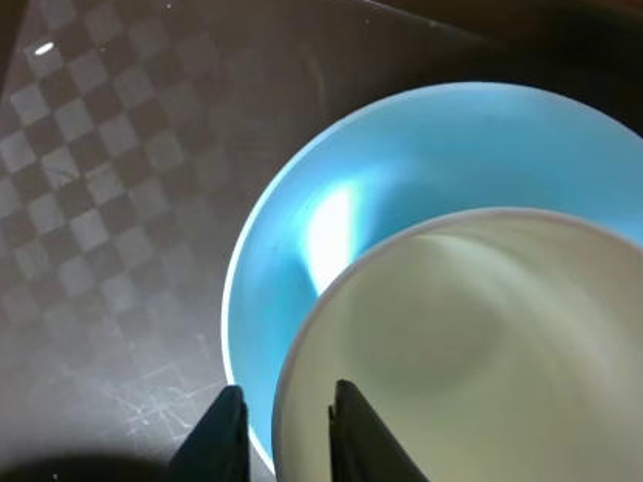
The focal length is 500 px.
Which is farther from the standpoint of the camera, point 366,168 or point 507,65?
point 507,65

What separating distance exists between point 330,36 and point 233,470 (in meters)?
0.14

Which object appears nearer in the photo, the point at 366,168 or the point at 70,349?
the point at 366,168

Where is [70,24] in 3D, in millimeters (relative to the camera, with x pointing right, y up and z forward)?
(-88, 76, 169)

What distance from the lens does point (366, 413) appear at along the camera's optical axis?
0.08 meters

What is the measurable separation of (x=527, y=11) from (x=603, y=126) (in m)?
0.07

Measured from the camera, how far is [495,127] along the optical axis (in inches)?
4.93

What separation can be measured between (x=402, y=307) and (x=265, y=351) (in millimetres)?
50

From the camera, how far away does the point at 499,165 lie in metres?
0.14

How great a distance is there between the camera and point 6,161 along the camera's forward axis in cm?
17.3

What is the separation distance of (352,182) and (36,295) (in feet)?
0.41

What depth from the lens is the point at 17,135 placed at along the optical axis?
0.566 feet

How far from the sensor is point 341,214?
150 mm

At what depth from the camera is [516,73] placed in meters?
0.17

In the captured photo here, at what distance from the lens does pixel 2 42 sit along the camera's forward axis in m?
0.17

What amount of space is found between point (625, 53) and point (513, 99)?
2.90 inches

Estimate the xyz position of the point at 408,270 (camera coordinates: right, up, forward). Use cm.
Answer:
(2.7, -0.9, 16.2)

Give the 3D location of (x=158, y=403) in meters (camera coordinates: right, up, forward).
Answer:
(-0.059, -0.059, 0.177)

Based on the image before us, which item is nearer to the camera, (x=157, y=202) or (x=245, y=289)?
(x=245, y=289)

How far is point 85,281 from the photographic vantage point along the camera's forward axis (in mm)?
175

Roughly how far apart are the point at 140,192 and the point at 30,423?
98 millimetres
